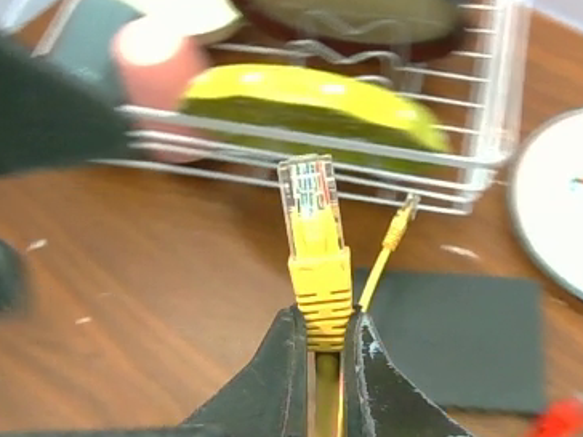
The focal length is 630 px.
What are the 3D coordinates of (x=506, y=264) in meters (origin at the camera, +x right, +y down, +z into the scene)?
(0.172, 0.037, 0.493)

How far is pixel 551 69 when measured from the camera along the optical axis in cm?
58.6

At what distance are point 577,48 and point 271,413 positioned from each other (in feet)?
2.007

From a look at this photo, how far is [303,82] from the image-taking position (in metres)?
0.367

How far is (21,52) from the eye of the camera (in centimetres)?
18.1

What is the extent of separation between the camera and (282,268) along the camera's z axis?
514mm

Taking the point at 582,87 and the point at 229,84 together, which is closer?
the point at 229,84

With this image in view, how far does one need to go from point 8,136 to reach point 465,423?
36.1 centimetres

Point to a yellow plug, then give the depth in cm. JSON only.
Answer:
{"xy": [316, 239], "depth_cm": 13.5}

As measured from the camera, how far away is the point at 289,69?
37.5 cm

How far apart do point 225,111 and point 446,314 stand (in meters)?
0.212

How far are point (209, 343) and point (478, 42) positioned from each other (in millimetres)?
372

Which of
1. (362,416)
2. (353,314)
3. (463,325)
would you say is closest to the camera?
(362,416)

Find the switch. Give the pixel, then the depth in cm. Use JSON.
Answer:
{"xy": [454, 335], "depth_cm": 44.4}

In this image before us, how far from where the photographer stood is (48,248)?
0.548 m

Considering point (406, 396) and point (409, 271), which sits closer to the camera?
point (406, 396)

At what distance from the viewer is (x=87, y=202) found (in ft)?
1.864

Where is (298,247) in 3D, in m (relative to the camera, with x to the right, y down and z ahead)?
(0.002, 0.006, 0.135)

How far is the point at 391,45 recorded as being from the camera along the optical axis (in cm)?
54.6
